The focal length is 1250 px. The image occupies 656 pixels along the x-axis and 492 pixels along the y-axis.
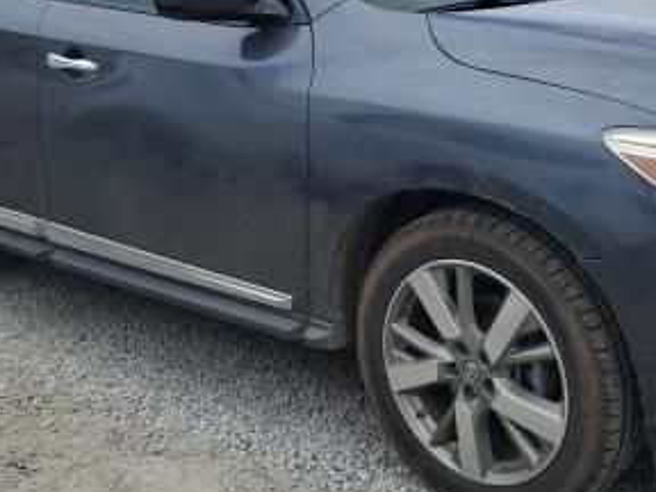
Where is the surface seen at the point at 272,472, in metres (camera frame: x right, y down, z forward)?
(-0.15, 0.63, 3.54)

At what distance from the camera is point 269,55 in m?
3.39

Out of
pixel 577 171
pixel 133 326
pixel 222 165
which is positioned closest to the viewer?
pixel 577 171

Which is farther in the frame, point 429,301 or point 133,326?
point 133,326

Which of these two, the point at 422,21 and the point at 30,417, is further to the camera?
the point at 30,417

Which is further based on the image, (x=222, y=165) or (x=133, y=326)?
(x=133, y=326)

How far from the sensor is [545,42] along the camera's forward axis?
3.02 m

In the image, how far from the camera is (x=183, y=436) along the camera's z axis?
3.79 m

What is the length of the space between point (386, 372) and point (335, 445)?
0.47 m

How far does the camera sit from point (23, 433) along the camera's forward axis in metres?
3.85

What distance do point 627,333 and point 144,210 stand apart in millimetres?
1605

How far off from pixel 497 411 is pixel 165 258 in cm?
121

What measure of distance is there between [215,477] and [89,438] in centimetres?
48

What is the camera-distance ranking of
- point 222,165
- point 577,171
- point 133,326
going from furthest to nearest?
point 133,326
point 222,165
point 577,171

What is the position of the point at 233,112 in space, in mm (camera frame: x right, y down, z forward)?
(-258, -365, 3439)

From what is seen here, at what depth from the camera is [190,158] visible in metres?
3.58

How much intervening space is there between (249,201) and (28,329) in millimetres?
1563

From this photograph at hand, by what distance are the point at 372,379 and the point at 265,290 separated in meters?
0.42

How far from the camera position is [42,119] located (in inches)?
159

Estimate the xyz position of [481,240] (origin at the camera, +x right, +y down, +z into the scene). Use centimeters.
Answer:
(36, -1, 296)

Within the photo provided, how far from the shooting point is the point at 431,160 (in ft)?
9.82

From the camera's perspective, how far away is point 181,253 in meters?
3.73

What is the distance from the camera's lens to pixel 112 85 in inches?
148
